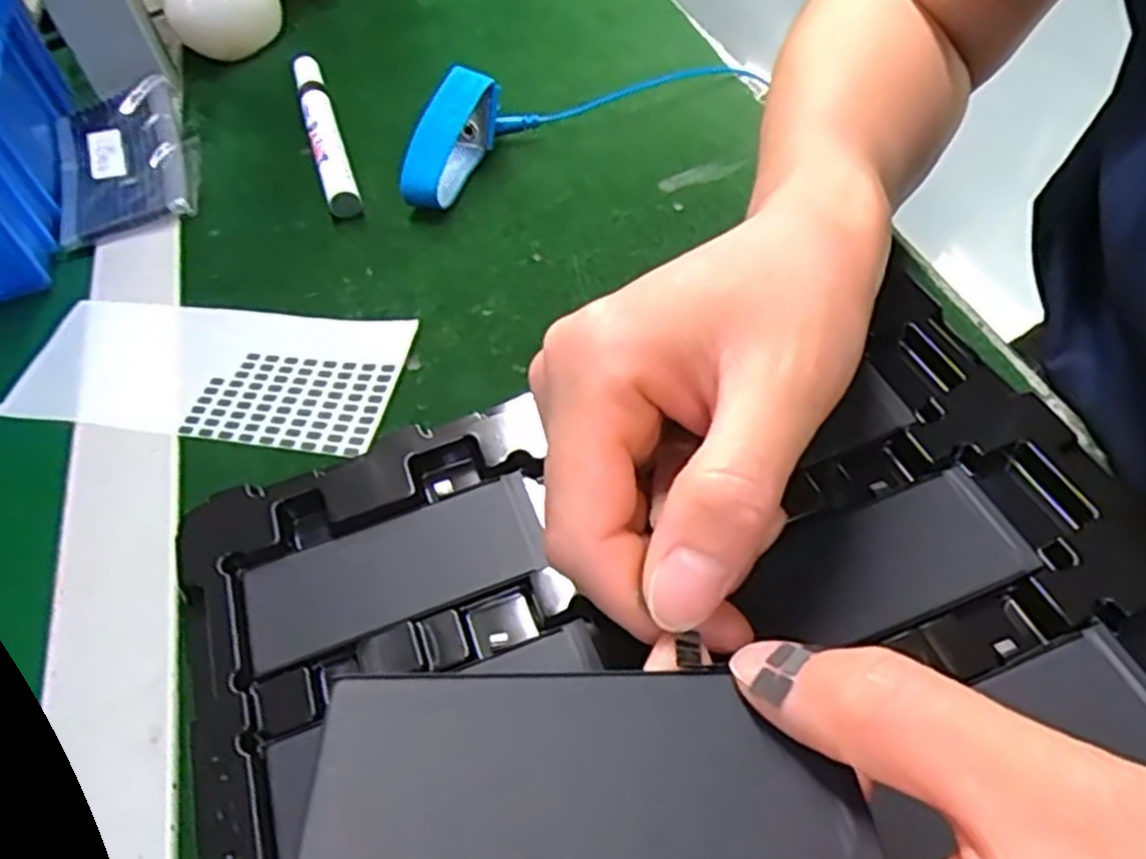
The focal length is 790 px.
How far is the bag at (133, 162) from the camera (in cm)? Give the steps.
Edge pixels: (163, 77), (62, 249)
True size across the view ≈ 10.1 cm
Size in the image = √((163 - 62)² + (249 - 77)²) = 199 px
Distance from the camera = focal length · true size / size in the image = 790 · 10.1 / 199 = 40.1 cm
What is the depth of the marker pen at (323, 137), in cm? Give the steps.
Edge pixels: (299, 54), (349, 219)
True size across the view ≈ 8.9 cm
Size in the image = √((349 - 299)² + (219 - 54)²) = 172 px
Distance from the camera = focal length · true size / size in the image = 790 · 8.9 / 172 = 40.9 cm
